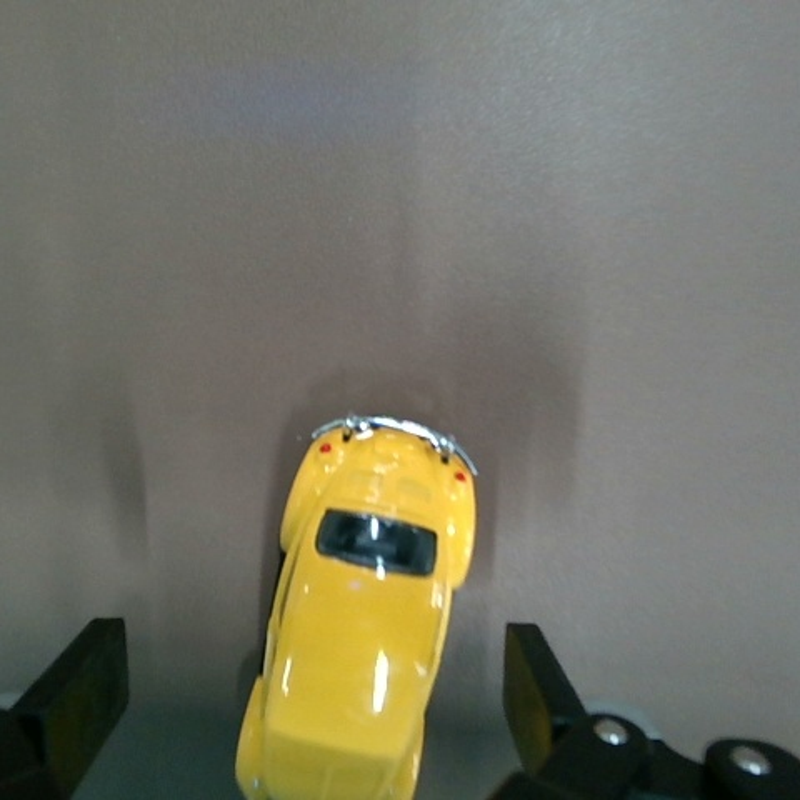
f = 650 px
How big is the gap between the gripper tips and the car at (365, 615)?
approximately 1.3 inches
